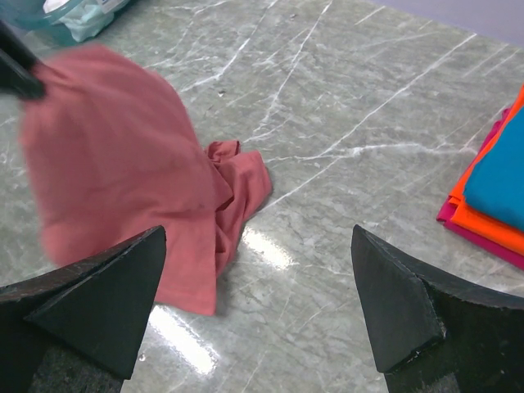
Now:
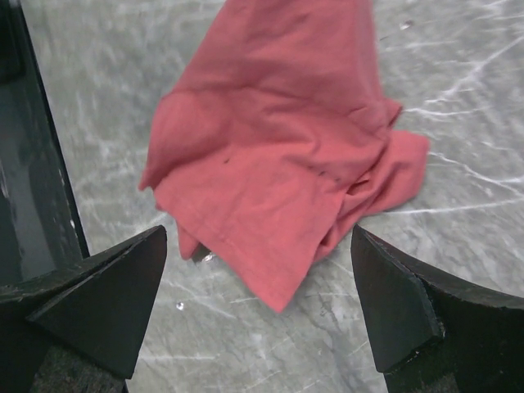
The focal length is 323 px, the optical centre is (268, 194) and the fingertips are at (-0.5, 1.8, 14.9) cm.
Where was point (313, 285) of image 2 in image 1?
[233, 285]
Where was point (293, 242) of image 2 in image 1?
[195, 264]
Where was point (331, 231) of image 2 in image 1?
[221, 241]
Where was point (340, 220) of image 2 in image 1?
[228, 231]
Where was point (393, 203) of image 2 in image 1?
[258, 202]
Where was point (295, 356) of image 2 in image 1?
[242, 344]
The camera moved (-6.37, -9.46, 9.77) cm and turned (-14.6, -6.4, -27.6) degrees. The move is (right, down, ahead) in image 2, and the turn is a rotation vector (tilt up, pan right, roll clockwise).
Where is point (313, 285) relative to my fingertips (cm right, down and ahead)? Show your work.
In image 1: (233, 285)
Lens distortion: small
Without the rotation = (233, 285) rotated by (14.6, 6.4, 27.6) degrees = (251, 186)
Parallax in y = 186 − 285 = -99 px
Pixels from centre = 186 − 194 = -8 px
Depth = (focal length × move down − pixels from centre × move ahead) ÷ parallax = (323 × (-9.46) − (-8) × 9.77) ÷ (-99) = (-3055.58 − (-78.16)) ÷ (-99) = -2977.42 ÷ (-99) = 30.1 cm
Right of the camera = (x − centre x) × depth ÷ focal length = (313 − 268) × 30.1 ÷ 323 = 4.2 cm
Down from the camera = (y − centre y) × depth ÷ focal length = (285 − 194) × 30.1 ÷ 323 = 8.5 cm
From the fingertips = (right, down, depth) − fingertips = (4.2, 8.5, 30.1) − (-0.5, 1.8, 14.9) = (4.7, 6.7, 15.2) cm
Is that point where the fingertips would close? no
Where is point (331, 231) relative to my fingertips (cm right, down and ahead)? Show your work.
In image 1: (221, 241)
Lens distortion: small
Without the rotation = (221, 241) rotated by (14.6, 6.4, 27.6) degrees = (259, 143)
Parallax in y = 143 − 231 = -88 px
Pixels from centre = 143 − 194 = -51 px
Depth = (focal length × move down − pixels from centre × move ahead) ÷ parallax = (323 × (-9.46) − (-51) × 9.77) ÷ (-88) = (-3055.58 − (-498.27)) ÷ (-88) = -2557.31 ÷ (-88) = 29.1 cm
Right of the camera = (x − centre x) × depth ÷ focal length = (331 − 268) × 29.1 ÷ 323 = 5.7 cm
Down from the camera = (y − centre y) × depth ÷ focal length = (231 − 194) × 29.1 ÷ 323 = 3.3 cm
From the fingertips = (right, down, depth) − fingertips = (5.7, 3.3, 29.1) − (-0.5, 1.8, 14.9) = (6.2, 1.5, 14.2) cm
Is that point where the fingertips would close? no
